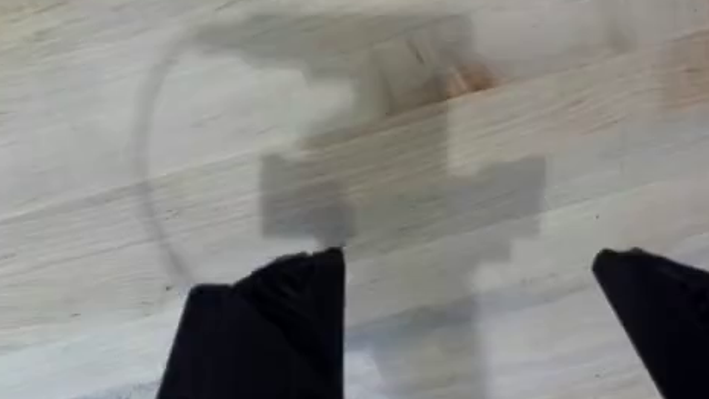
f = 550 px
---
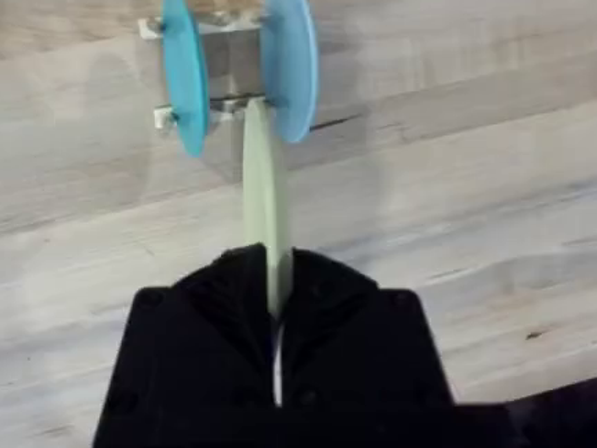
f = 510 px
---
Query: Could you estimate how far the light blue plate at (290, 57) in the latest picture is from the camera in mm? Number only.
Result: 348
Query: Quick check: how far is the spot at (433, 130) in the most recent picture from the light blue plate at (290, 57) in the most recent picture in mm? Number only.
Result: 175
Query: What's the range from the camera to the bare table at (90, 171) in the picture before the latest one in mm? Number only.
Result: 369
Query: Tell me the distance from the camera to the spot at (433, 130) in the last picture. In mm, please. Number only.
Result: 465
